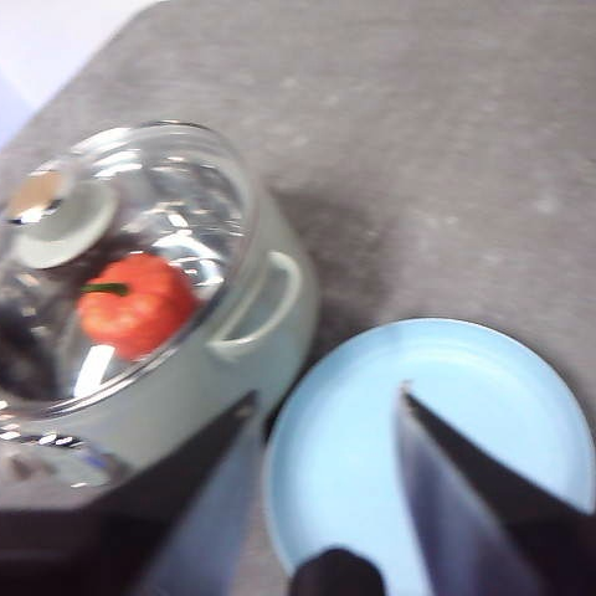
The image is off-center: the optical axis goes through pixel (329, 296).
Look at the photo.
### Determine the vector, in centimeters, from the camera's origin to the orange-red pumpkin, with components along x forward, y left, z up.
39.0, 13.5, -0.5

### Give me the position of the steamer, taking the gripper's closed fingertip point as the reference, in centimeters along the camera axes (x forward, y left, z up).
18.5, 5.6, -0.4

